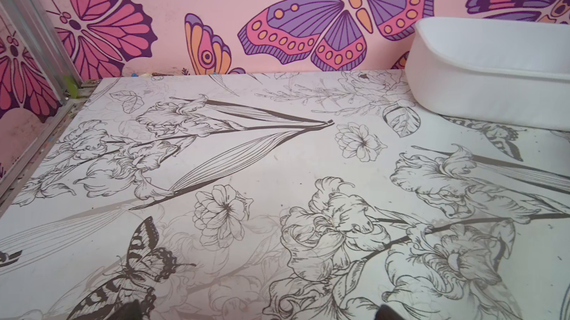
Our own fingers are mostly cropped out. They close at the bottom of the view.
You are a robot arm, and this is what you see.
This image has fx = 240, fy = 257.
What about the white storage box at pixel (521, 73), within 56cm of the jaw tips? Write 1 for yes and 0 for no. Answer: 1
